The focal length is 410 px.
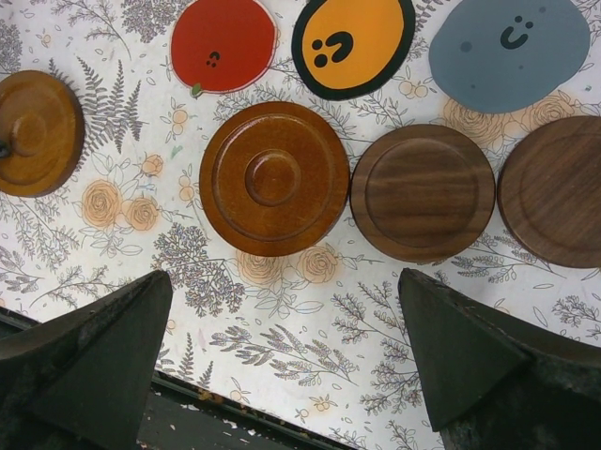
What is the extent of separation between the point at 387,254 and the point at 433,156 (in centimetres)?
7.0

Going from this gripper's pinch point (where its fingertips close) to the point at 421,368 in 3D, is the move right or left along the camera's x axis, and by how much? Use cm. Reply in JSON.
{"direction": "right", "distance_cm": 4.4}

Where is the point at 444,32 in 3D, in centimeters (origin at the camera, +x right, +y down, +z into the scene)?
(9.5, -12.7, 27.0)

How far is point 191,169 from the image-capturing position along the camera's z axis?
1.020 ft

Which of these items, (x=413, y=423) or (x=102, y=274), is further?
(x=102, y=274)

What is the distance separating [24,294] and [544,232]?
1.328ft

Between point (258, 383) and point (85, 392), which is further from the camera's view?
point (258, 383)

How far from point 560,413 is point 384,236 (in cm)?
20.7

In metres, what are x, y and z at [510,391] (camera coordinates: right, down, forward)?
(0.040, 0.032, 0.078)

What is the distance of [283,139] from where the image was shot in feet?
0.936

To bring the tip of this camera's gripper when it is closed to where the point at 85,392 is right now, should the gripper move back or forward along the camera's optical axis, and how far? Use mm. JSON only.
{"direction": "back", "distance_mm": 63}

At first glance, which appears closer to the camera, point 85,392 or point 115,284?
point 85,392

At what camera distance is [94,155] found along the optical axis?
0.333 m

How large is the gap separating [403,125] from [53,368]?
0.249m

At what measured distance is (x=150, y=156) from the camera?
1.050 ft

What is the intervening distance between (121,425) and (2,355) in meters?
0.047

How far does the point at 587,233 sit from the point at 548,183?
3.6 cm

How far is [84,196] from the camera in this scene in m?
0.334

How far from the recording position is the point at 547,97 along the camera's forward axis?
25.4 centimetres

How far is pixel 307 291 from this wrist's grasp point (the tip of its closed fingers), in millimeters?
139

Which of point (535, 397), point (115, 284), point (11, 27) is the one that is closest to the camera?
point (535, 397)

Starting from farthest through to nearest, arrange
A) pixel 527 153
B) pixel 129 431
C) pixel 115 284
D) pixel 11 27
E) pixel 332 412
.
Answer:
pixel 11 27, pixel 115 284, pixel 332 412, pixel 527 153, pixel 129 431

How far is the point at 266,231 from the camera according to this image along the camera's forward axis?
0.285 metres

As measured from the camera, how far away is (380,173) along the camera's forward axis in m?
0.272

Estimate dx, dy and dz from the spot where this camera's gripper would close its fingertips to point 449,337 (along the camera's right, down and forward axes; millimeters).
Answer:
(45, 9, -43)

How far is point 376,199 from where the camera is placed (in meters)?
0.271

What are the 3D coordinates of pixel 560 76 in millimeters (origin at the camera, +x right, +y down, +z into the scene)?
(159, -91, 252)
